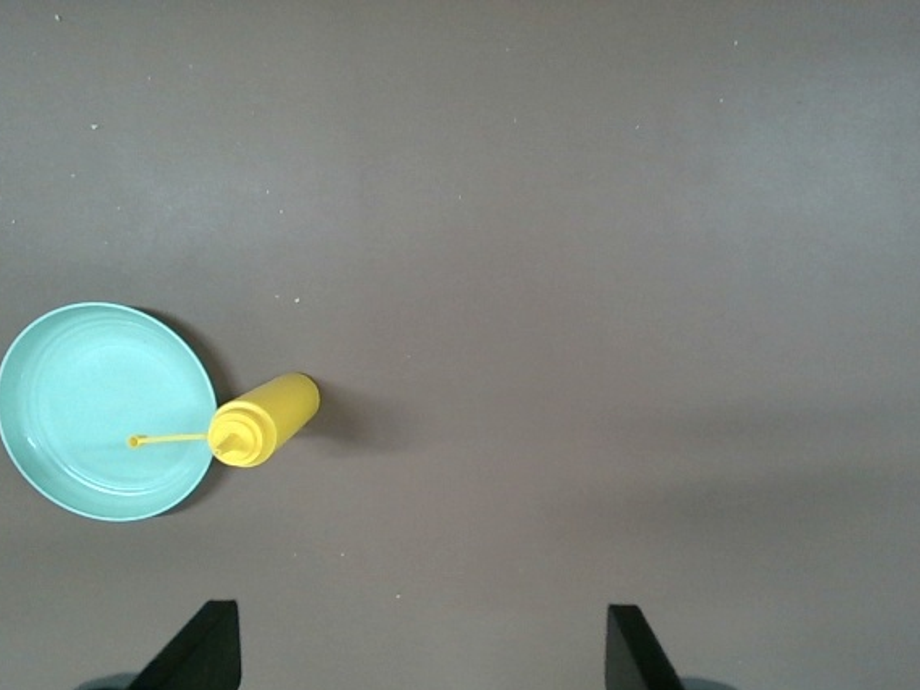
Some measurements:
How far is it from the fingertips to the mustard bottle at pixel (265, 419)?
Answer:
About 303 mm straight-line.
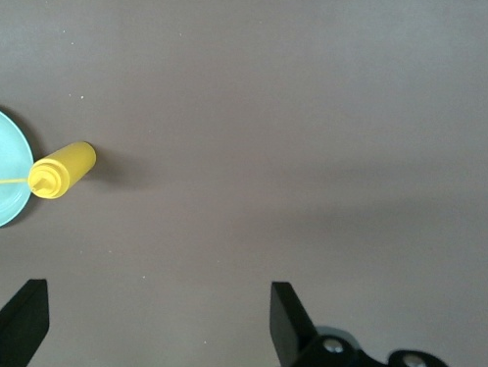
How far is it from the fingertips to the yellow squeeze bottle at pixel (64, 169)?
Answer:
About 304 mm straight-line.
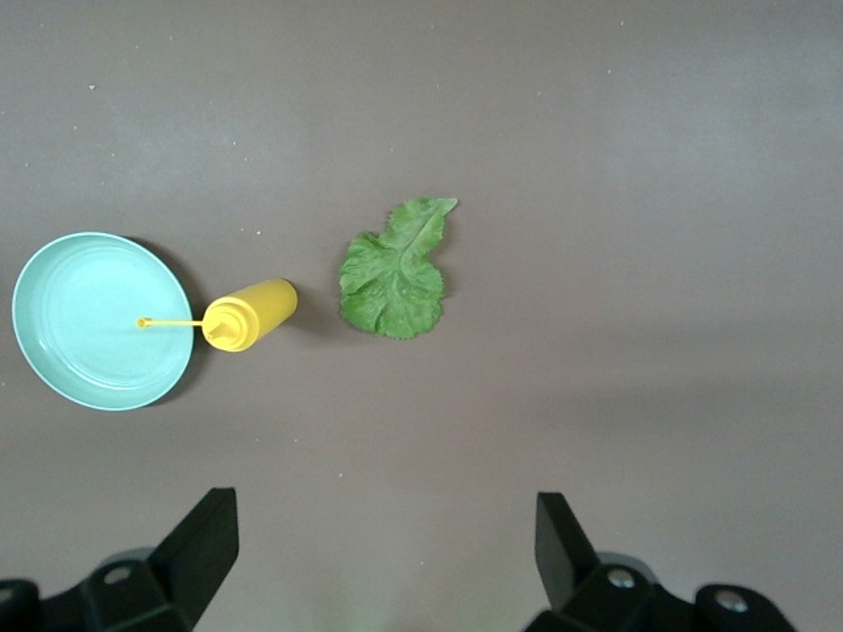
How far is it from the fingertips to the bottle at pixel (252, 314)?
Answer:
About 304 mm straight-line.
